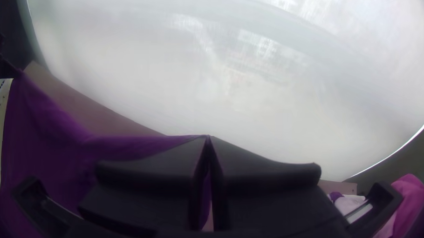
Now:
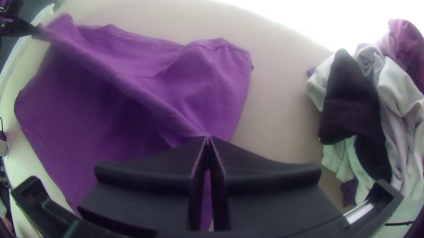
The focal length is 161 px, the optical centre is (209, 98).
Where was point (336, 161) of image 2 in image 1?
out of view
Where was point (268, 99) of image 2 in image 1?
out of view
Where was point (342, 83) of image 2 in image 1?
out of view
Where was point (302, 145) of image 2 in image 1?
out of view
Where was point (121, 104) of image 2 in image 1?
out of view
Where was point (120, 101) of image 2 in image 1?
out of view
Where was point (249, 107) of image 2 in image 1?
out of view
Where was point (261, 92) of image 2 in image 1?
out of view
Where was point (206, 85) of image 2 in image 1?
out of view
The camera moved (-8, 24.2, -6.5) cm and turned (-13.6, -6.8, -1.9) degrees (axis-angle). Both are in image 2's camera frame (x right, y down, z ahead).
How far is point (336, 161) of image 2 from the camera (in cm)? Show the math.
Same point in image 1: out of view, so can't triangulate
Estimated depth ≈ 18.0 cm
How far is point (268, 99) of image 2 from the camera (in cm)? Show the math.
Same point in image 1: out of view, so can't triangulate
Estimated depth ≈ 24.6 cm
